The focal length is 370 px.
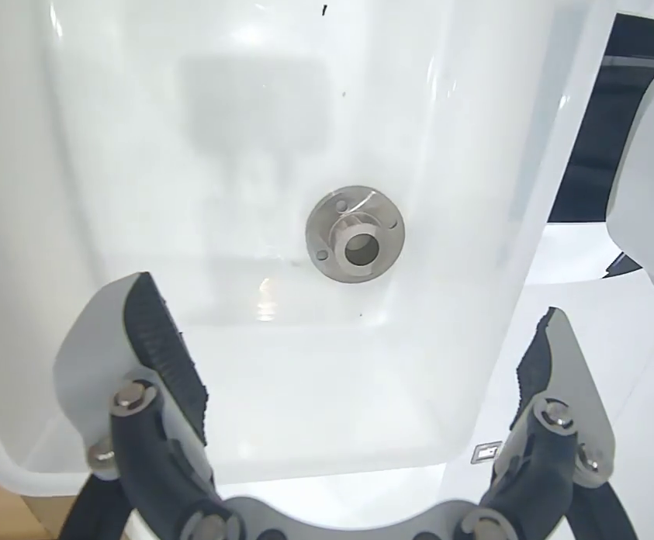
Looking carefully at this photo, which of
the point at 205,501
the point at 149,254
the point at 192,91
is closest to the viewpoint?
the point at 205,501

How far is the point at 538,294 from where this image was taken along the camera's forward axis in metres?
1.124

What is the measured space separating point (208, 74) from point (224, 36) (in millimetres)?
17

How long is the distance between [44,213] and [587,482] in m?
0.239

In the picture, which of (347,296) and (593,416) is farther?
(347,296)

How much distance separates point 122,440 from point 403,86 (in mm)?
186

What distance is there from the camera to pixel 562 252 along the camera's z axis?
640 millimetres

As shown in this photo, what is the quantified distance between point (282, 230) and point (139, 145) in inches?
3.13

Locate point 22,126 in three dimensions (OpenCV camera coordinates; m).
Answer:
(-0.138, -0.065, 0.172)

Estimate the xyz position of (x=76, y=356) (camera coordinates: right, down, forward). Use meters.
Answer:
(-0.057, 0.020, 0.085)

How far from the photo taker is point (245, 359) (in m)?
0.236

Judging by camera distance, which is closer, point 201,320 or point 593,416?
point 593,416

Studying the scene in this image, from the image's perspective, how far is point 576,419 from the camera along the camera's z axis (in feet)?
0.259

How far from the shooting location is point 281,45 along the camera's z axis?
0.562 feet

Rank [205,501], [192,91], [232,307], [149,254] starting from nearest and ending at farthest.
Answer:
[205,501], [192,91], [149,254], [232,307]

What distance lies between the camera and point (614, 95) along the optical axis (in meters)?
0.555

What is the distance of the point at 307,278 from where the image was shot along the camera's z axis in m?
0.224

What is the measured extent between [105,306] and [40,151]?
131 millimetres

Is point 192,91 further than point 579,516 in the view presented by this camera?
Yes

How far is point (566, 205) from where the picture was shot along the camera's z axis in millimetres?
596

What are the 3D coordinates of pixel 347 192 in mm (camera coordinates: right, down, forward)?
(11, -41, 202)

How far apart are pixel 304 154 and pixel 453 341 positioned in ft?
0.431

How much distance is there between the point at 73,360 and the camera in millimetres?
85
